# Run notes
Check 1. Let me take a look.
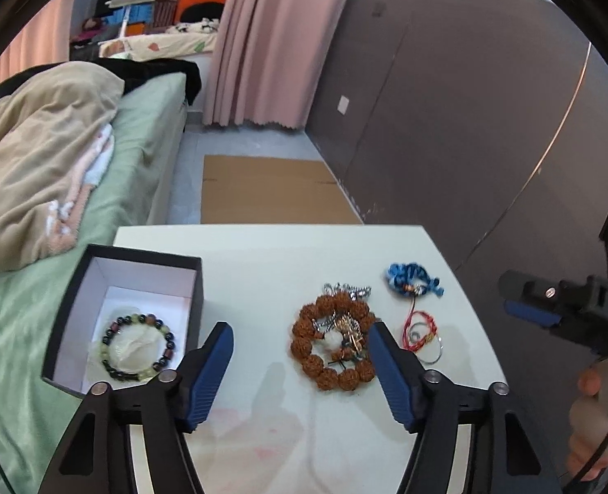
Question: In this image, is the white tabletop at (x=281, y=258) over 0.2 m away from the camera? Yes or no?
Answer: Yes

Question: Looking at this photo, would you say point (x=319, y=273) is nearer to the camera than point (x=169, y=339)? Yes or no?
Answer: No

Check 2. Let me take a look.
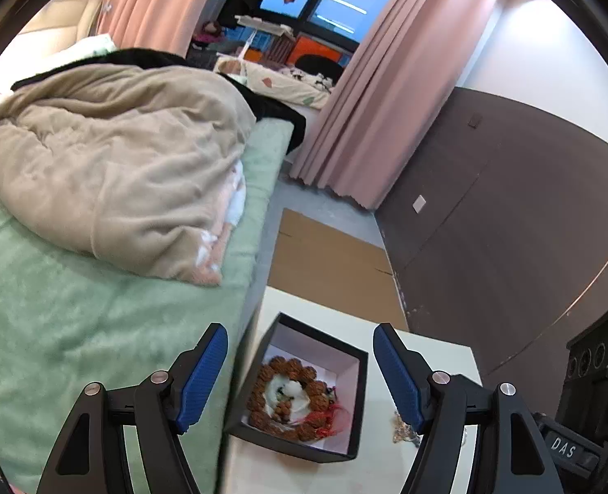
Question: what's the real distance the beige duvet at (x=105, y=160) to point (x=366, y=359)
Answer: 0.432 m

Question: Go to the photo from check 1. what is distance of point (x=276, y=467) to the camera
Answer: 0.134 m

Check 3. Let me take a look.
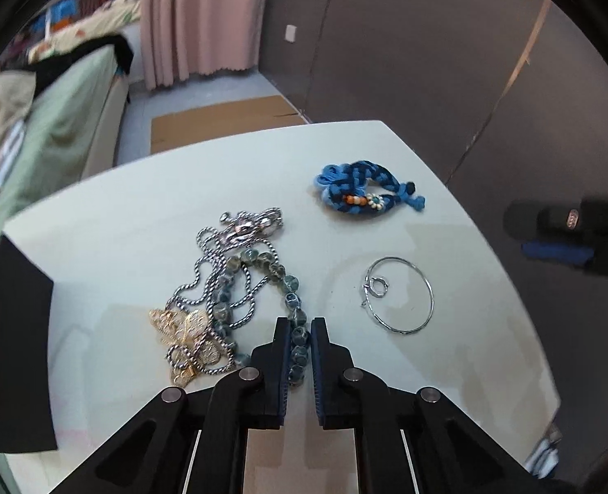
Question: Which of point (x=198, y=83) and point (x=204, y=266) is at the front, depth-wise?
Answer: Point (x=204, y=266)

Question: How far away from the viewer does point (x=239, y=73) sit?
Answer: 1.336 m

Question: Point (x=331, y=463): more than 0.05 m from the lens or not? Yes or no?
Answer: Yes

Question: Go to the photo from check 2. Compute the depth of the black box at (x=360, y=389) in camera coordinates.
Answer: 0.212 m

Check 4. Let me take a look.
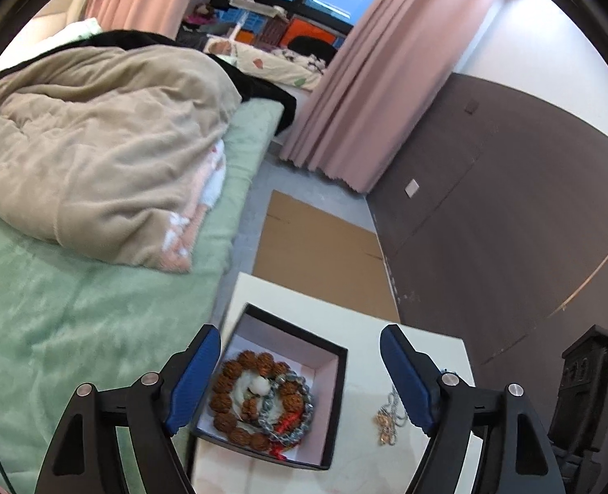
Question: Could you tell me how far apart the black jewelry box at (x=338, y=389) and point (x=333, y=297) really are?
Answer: 0.817 m

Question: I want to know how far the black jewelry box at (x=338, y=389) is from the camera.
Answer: 0.194 m

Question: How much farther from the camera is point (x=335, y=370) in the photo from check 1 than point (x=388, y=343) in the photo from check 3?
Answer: 0.060 m

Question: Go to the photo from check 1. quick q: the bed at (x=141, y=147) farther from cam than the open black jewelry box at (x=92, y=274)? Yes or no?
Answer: Yes

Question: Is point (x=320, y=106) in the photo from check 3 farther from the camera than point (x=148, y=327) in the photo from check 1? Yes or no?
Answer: Yes

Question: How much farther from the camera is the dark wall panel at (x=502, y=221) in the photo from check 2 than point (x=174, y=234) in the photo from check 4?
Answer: 0.512 m

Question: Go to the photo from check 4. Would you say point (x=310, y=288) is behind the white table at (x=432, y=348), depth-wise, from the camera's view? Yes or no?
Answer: Yes

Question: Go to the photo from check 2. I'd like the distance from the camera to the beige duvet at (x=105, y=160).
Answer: 0.266 m

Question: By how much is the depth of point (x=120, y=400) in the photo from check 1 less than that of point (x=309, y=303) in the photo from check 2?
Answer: 0.291 m

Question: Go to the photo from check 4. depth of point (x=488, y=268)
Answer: 0.729 m

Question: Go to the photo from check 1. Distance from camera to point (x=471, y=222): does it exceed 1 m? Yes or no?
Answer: No

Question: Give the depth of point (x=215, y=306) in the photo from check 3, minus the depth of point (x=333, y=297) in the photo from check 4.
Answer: -0.876 m

